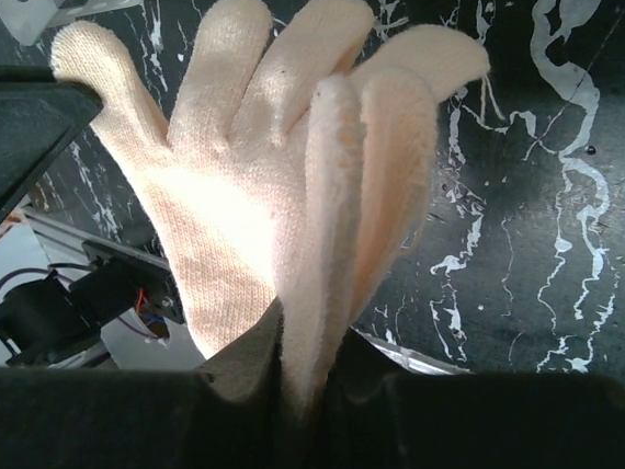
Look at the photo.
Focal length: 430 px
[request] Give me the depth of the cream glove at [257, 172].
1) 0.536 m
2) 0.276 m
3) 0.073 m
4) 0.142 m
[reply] 4) 0.142 m
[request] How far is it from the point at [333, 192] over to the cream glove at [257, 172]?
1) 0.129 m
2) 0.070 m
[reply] 2) 0.070 m
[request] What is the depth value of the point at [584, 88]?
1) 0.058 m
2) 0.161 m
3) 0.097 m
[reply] 2) 0.161 m
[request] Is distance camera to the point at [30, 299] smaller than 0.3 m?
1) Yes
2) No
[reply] 2) No
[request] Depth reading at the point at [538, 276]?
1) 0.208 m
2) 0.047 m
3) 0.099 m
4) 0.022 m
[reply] 1) 0.208 m
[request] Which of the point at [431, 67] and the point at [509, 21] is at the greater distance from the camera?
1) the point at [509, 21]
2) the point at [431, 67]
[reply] 1) the point at [509, 21]
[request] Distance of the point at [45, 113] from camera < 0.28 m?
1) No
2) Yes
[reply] 2) Yes
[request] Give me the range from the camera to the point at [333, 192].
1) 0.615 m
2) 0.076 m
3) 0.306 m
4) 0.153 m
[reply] 2) 0.076 m
